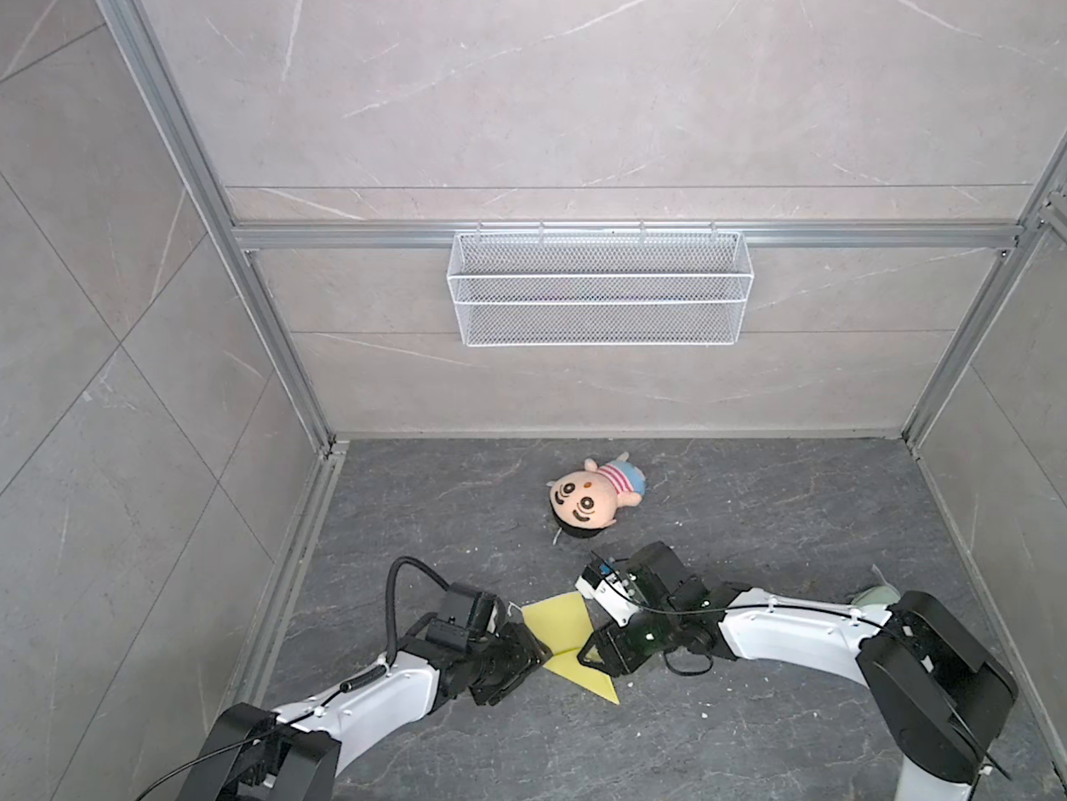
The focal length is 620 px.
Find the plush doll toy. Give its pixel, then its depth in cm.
(586, 501), 102.2 cm
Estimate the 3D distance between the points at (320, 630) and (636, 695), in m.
0.501
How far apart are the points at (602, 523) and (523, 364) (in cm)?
34.4
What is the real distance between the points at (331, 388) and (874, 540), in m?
1.038
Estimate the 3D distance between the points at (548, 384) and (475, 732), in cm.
62.8
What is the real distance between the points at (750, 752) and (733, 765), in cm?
3.0
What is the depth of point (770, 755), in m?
0.849
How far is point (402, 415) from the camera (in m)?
1.240
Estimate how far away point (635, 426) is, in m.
1.269
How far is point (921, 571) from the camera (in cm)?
104.0
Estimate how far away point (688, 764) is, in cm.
83.9
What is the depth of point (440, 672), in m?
0.636
